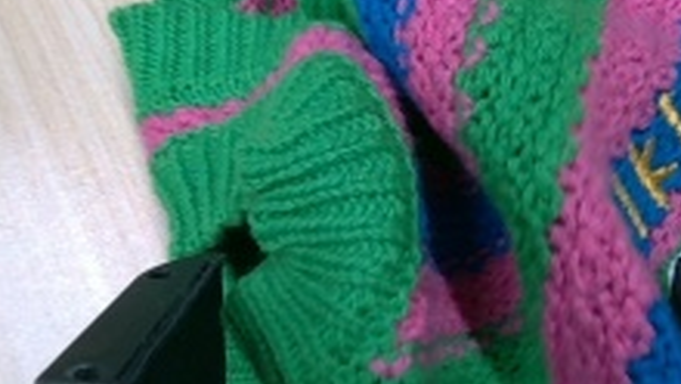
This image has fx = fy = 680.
Seen from the camera, which is farther off, point 239,119 or point 311,311?
Answer:
point 239,119
Estimate depth: point 620,41. Answer in centimetres. A rough figure will do.
Answer:
12
the depth at point 277,156 (centimetres)? A rough figure will do.
Answer:
10
So how far away from us is point 623,379 in this picture (centimetres)? A rough figure will do.
Answer:
8
Is point 348,351 at less than 4 cm from the camera?
Answer:
nope
Work out how far point 453,4 is from the camera's viewpoint. Answer in centimetres. A rough figure will do.
Answer:
10
how far is it point 277,156 to point 453,4
Answer in centimetres. A rough figure will do.
Answer:
3
